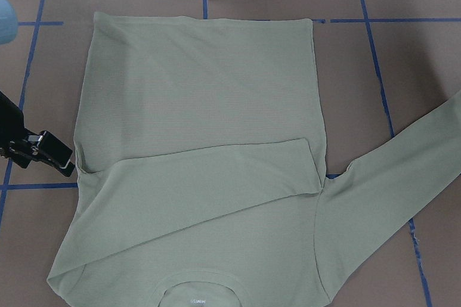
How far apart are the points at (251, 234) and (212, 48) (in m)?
0.434
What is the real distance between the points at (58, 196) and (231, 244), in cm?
35.2
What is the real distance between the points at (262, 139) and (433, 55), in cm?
47.8
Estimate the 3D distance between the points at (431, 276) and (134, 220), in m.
0.572
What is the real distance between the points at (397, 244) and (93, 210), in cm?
58.7
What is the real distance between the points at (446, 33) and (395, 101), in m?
0.252
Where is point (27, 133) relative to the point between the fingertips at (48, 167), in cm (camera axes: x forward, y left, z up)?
-9.3, -1.2, 5.7
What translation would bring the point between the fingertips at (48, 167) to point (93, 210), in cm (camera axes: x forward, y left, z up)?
10.7, -3.6, -9.2
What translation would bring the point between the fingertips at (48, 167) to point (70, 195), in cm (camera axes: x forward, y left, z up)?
13.8, 1.9, -7.0
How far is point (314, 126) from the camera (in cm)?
88.9
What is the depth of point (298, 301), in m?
0.738
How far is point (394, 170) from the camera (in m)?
0.847
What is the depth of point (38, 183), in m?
0.815
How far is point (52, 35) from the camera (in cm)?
96.5
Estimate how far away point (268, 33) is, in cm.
99.3
